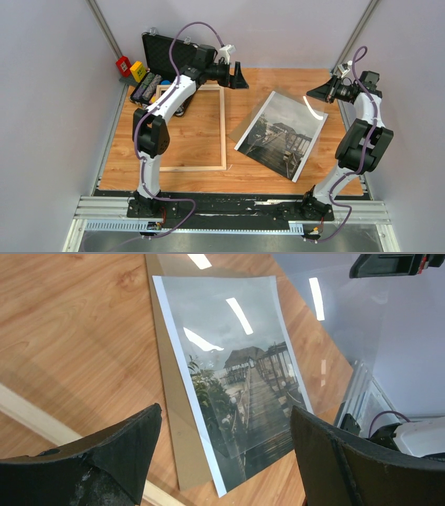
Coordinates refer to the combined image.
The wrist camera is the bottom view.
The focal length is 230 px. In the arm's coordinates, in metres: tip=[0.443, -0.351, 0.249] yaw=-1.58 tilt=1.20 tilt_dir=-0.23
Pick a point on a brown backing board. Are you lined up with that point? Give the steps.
Brown backing board: pixel (175, 427)
Where the gripper would land, going straight down: (146, 426)
Gap right in the picture ≈ 0.046 m
Gap up in the picture ≈ -0.002 m
Picture right, in the arm's axes = (cos(yaw), sin(yaw)) = (cos(-1.58), sin(-1.58)) = (-0.009, -1.000)
Picture up, in the arm's axes = (-sin(yaw), cos(yaw)) = (1.000, -0.009)
Move = gap right × picture right + gap up × picture up = 0.046 × (-0.009, -1.000) + (-0.002) × (1.000, -0.009) = (-0.002, -0.046) m
New position = tip + move = (0.443, -0.351) + (-0.002, -0.046) = (0.441, -0.397) m
Length of the move = √((-0.002)² + (-0.046)²) = 0.046 m
Lined up (within 0.02 m)? 0.046 ≥ 0.02, so no
